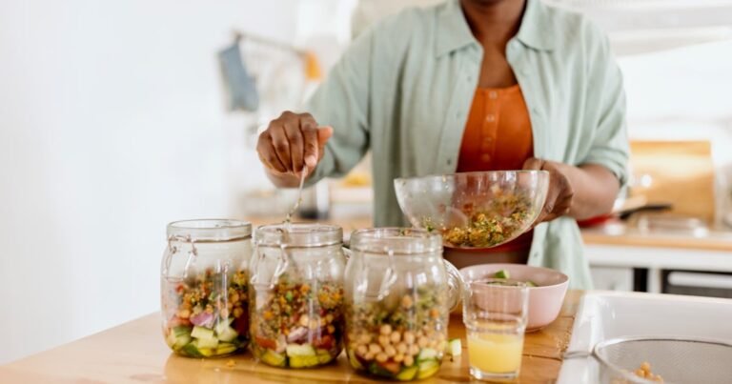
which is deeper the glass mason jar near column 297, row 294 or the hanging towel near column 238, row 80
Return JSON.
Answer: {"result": "hanging towel"}
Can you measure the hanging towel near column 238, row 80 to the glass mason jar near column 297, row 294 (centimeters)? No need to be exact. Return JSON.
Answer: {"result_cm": 165}
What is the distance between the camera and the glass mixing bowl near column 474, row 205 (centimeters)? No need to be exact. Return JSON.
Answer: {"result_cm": 127}
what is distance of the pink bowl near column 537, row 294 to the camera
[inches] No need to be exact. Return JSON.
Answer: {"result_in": 48}
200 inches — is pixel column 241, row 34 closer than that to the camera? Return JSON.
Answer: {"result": true}
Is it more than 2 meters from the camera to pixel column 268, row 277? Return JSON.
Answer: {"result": false}
